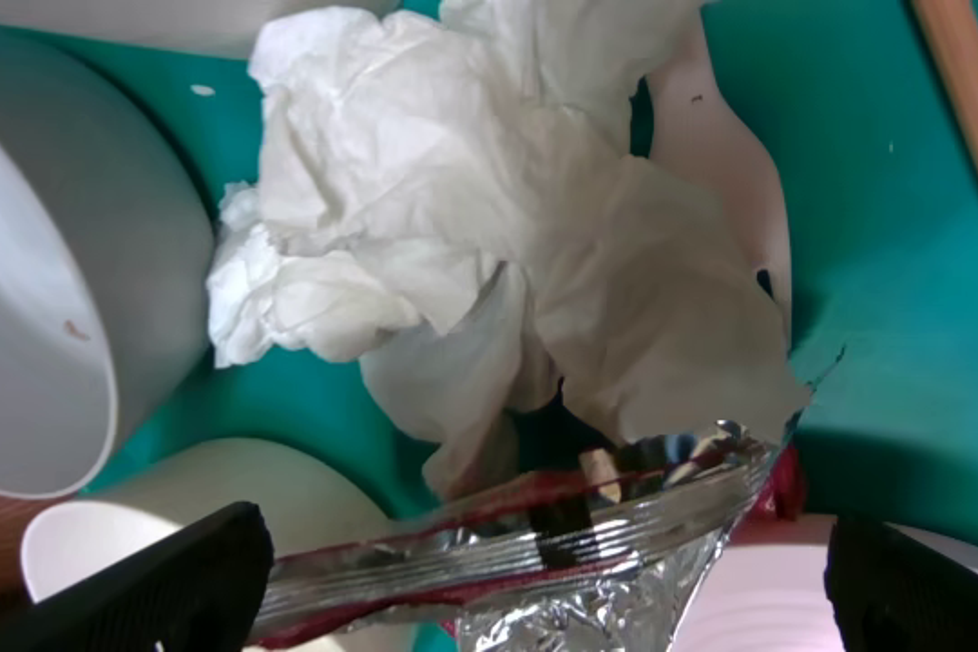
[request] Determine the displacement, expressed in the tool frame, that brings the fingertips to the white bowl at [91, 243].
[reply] Left: 8.8 centimeters; up: 3.7 centimeters; forward: 3.7 centimeters.
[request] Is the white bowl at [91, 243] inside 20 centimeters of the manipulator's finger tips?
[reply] Yes.
